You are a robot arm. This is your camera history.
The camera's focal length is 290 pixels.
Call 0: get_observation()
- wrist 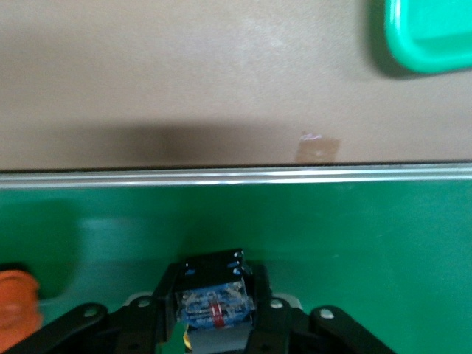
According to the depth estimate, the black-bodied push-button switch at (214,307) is 132 millimeters from the camera.
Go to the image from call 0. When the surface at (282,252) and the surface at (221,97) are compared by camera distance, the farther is the surface at (221,97).
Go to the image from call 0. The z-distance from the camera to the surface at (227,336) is 133 millimeters.
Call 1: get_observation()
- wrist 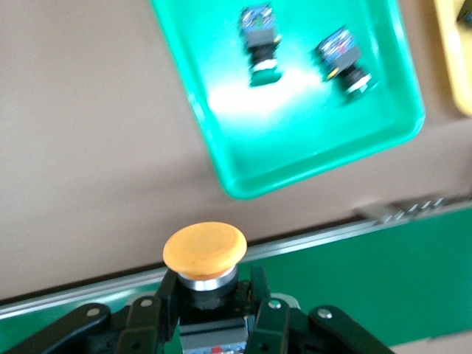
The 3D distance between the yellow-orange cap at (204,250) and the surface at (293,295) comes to 219 millimeters.
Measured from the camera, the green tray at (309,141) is 359 millimeters away.
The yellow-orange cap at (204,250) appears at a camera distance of 136 millimeters.
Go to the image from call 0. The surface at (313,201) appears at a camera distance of 146 millimeters.
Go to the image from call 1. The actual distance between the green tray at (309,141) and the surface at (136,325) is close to 302 millimeters.
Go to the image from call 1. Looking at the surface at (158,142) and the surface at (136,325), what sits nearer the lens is the surface at (136,325).
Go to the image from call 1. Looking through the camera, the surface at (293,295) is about 317 millimeters away.
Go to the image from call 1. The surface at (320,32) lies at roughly 338 millimeters from the camera.
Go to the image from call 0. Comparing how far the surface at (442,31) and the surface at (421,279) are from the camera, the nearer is the surface at (421,279).
